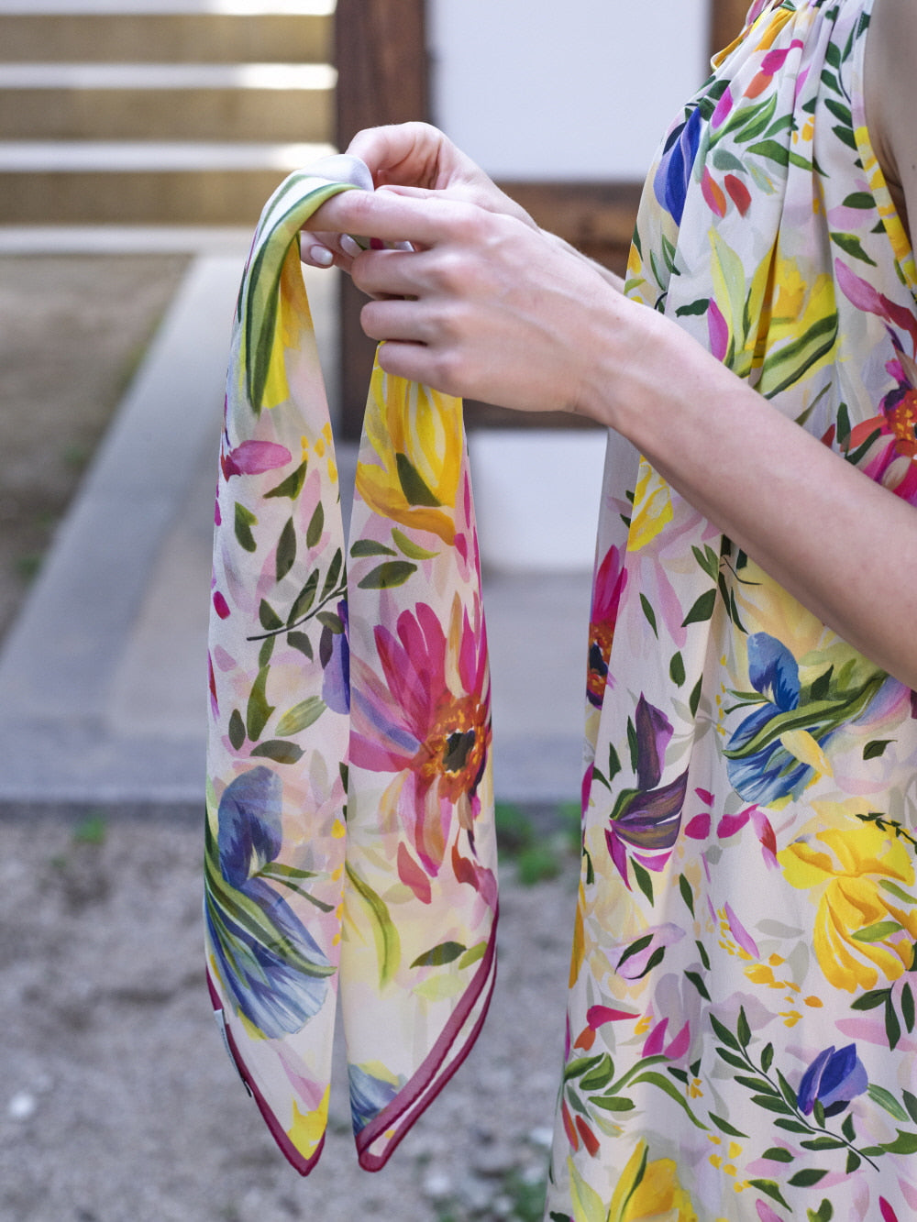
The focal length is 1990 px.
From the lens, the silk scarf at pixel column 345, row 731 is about 33.7 inches away.
